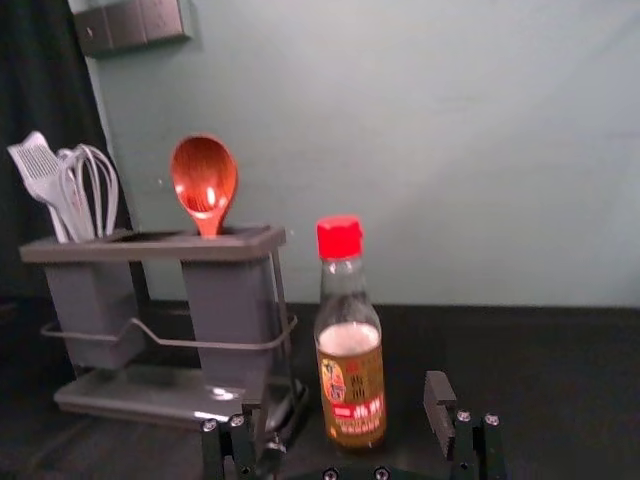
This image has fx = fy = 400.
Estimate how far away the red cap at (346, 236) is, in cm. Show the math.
True span ≈ 2.9 cm
Edges: (318, 239), (362, 235)
Apparent span = sqrt((362 - 318)^2 + (239 - 235)^2) = 44 px
Distance from the camera = focal length * true span / apparent span = 400 * 2.9 / 44 = 26.4 cm
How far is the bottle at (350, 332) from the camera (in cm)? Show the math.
True span ≈ 4.5 cm
Edges: (315, 335), (380, 330)
Apparent span = sqrt((380 - 315)^2 + (335 - 330)^2) = 65 px
Distance from the camera = focal length * true span / apparent span = 400 * 4.5 / 65 = 27.7 cm
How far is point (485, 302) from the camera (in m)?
0.853
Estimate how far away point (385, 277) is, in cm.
88.9
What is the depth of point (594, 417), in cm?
31.3
